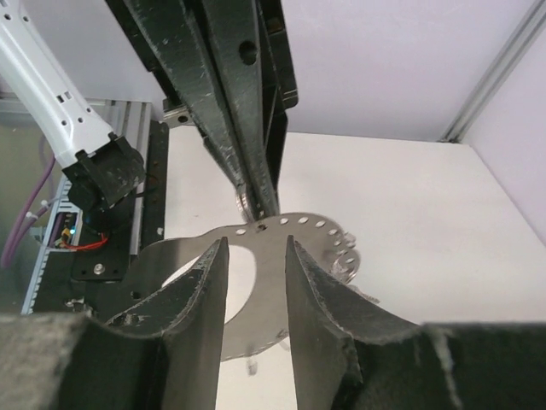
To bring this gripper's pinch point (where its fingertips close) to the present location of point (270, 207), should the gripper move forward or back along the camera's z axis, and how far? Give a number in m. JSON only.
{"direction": "forward", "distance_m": 0.020}

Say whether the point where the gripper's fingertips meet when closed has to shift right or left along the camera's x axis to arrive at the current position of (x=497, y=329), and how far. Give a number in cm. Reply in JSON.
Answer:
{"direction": "right", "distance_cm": 2.7}

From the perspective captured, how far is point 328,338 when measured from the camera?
6.3 cm

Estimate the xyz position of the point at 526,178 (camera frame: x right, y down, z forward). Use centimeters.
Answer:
(51.1, -5.2, 75.3)

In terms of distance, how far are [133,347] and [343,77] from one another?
31.75 inches

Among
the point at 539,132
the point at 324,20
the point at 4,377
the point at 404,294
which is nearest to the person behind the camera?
the point at 4,377

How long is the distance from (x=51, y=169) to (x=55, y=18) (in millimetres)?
261

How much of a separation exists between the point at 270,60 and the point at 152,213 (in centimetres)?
44.5

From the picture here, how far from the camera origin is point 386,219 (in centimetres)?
67.1

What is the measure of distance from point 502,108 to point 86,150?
82.6cm

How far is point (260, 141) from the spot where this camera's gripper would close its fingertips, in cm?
4.7

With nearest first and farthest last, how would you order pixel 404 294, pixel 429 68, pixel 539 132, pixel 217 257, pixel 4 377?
pixel 4 377 < pixel 217 257 < pixel 404 294 < pixel 539 132 < pixel 429 68

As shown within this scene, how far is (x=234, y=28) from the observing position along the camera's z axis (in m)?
0.148

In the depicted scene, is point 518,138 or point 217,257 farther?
point 518,138

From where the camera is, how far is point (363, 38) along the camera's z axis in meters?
0.720

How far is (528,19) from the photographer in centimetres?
73.0

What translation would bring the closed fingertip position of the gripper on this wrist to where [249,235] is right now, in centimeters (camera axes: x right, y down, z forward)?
(-0.4, -0.3, 2.4)

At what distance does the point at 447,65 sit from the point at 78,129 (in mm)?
735

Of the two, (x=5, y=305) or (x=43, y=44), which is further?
(x=5, y=305)

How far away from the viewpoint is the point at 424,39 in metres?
0.742

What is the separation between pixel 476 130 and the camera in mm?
879

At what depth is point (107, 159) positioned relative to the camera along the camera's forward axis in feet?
1.446

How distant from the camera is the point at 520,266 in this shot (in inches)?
26.08

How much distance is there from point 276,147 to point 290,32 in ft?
1.867

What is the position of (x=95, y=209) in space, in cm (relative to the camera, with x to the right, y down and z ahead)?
(-22.9, 0.6, 46.3)

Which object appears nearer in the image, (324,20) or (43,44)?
(43,44)

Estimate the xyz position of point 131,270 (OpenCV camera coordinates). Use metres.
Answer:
(-0.193, 0.089, 0.494)
